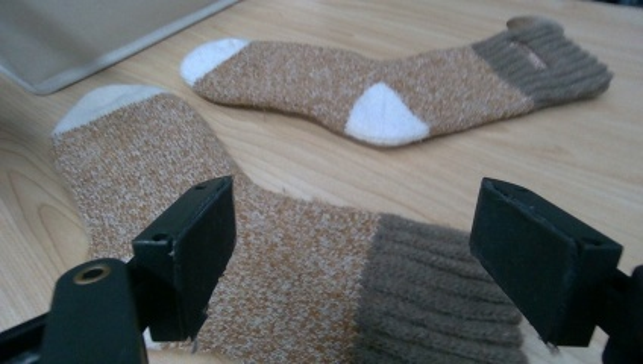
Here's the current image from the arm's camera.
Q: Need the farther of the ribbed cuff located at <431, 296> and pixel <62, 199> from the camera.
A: pixel <62, 199>
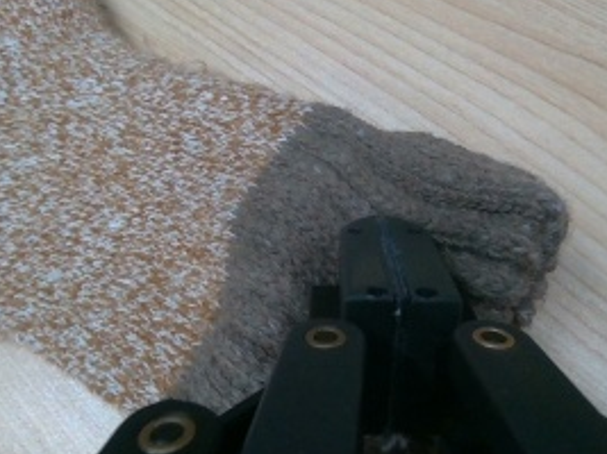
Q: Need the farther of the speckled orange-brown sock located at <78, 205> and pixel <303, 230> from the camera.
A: speckled orange-brown sock located at <78, 205>
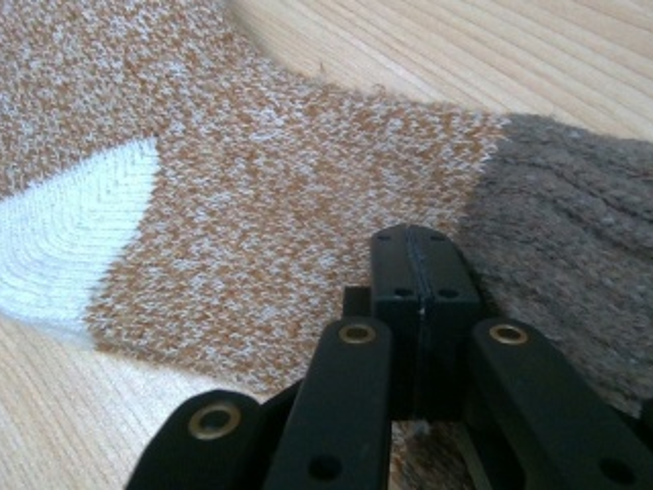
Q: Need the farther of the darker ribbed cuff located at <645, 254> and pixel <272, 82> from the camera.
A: pixel <272, 82>
